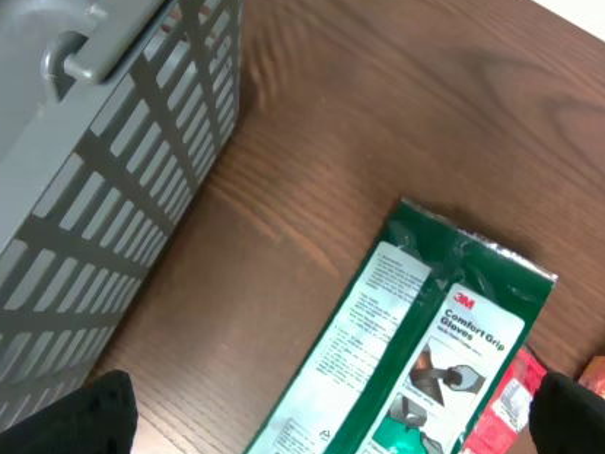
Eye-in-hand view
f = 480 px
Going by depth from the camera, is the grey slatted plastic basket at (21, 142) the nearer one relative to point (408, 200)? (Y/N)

Y

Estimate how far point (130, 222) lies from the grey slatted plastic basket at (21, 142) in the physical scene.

4.6 inches

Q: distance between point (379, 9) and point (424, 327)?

12.3 inches

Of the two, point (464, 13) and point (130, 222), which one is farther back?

point (464, 13)

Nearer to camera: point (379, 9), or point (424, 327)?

point (424, 327)

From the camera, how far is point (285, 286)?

15.8 inches

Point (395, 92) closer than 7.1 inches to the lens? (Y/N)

N

